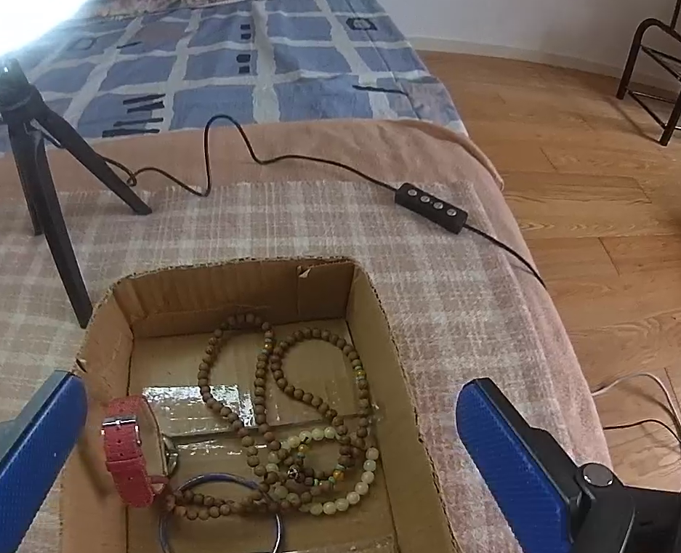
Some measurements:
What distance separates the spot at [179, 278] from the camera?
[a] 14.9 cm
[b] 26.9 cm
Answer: [b] 26.9 cm
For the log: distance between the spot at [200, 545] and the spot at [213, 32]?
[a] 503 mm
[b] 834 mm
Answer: [b] 834 mm
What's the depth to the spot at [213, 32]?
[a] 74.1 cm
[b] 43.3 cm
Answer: [a] 74.1 cm
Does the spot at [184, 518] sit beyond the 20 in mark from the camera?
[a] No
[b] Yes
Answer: [a] No
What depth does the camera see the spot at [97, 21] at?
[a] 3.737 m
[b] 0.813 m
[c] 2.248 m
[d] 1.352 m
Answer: [b] 0.813 m
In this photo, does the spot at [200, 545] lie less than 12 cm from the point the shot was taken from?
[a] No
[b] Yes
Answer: [a] No
